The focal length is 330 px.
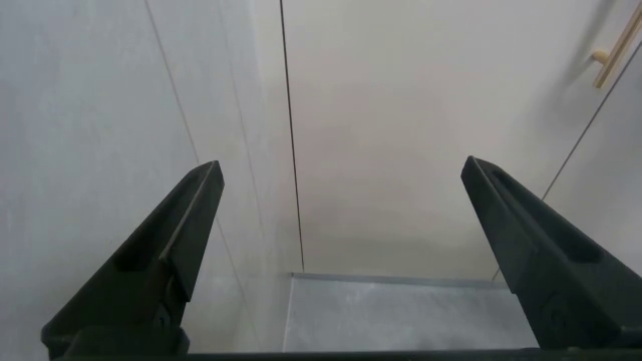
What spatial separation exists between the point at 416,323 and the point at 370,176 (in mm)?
436

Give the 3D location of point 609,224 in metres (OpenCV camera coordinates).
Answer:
(0.500, 0.069, 0.564)

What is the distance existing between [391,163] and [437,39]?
18.6 centimetres

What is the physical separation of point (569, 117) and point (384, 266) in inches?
16.27

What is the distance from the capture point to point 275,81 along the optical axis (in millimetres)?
371

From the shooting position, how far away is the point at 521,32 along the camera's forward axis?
1.098 ft

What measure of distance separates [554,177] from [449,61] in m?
0.286

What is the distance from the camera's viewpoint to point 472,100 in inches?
15.55

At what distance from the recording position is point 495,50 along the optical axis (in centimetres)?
34.8

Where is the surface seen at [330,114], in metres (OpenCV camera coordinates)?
(0.013, -0.086, 0.409)

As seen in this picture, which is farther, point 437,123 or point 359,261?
point 359,261

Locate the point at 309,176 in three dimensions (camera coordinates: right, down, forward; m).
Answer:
(-0.016, -0.012, 0.502)

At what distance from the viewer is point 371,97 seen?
15.36 inches

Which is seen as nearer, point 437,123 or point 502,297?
point 437,123

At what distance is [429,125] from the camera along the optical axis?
424 mm

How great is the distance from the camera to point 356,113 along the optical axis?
409 millimetres

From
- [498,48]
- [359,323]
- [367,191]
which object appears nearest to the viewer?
[498,48]

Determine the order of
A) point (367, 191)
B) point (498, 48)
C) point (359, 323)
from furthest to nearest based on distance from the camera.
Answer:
point (359, 323) → point (367, 191) → point (498, 48)

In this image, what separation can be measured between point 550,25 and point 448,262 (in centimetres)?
46.1

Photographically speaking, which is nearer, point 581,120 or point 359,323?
point 581,120

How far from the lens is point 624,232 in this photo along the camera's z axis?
1.900ft

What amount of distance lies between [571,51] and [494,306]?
62.3cm

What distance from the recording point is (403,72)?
0.365 meters
